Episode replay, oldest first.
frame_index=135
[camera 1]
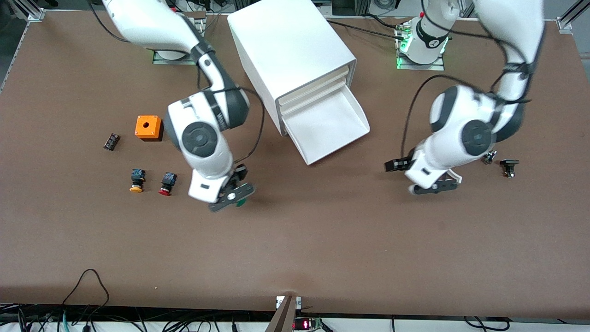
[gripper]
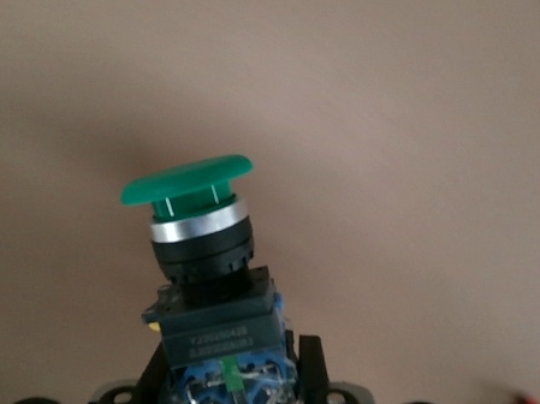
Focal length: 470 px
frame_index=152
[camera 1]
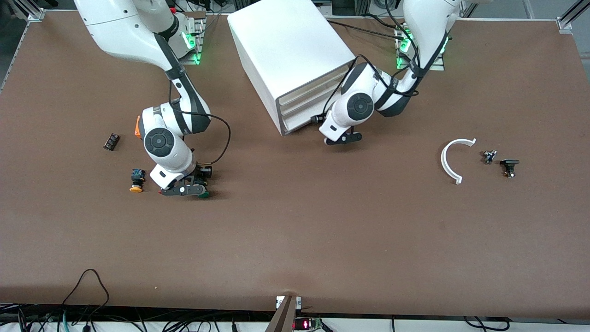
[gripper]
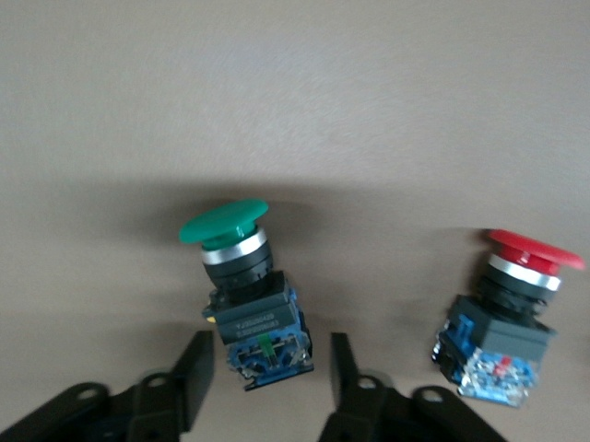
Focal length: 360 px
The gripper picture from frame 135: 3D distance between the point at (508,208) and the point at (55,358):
13 inches
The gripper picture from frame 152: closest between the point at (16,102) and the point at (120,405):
the point at (120,405)
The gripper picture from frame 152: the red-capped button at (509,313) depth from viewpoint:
7 inches
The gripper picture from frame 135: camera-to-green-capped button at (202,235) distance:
5 inches
